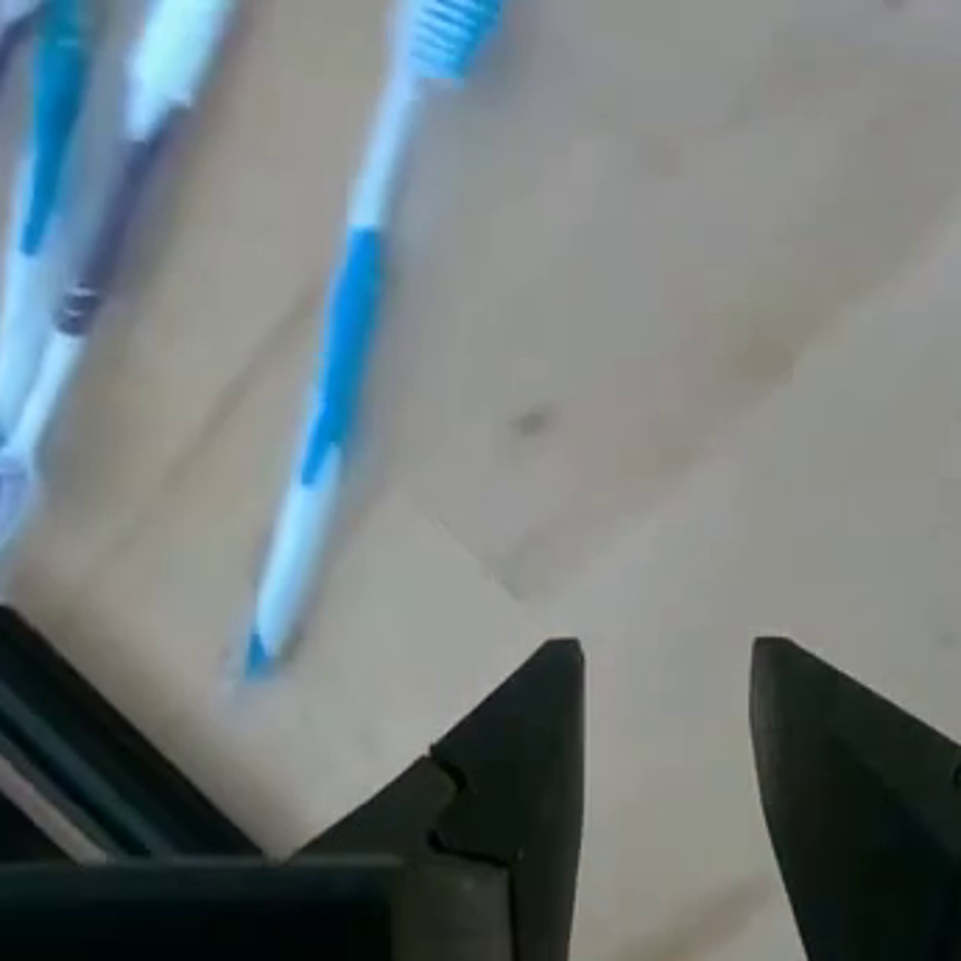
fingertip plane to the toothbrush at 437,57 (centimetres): 11.2
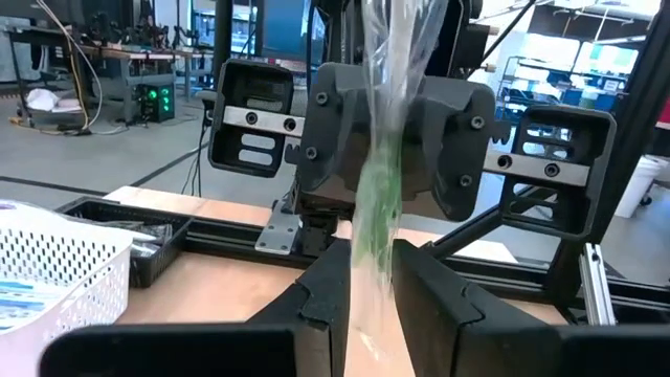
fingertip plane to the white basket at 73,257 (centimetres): 21.0
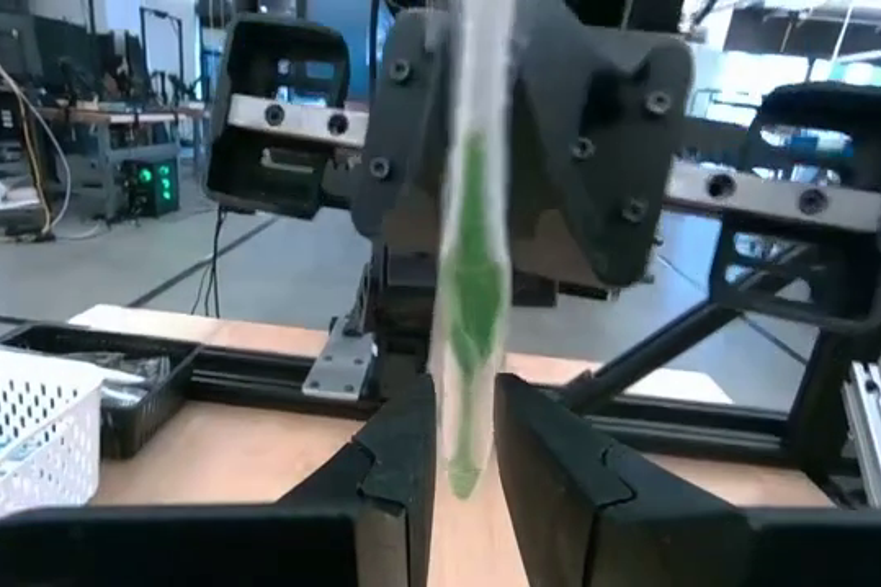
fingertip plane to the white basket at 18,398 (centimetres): 20.2
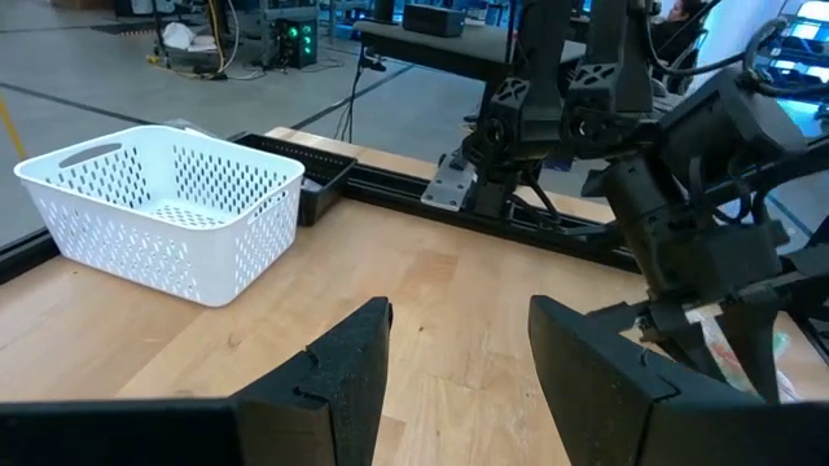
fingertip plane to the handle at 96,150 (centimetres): 29.1
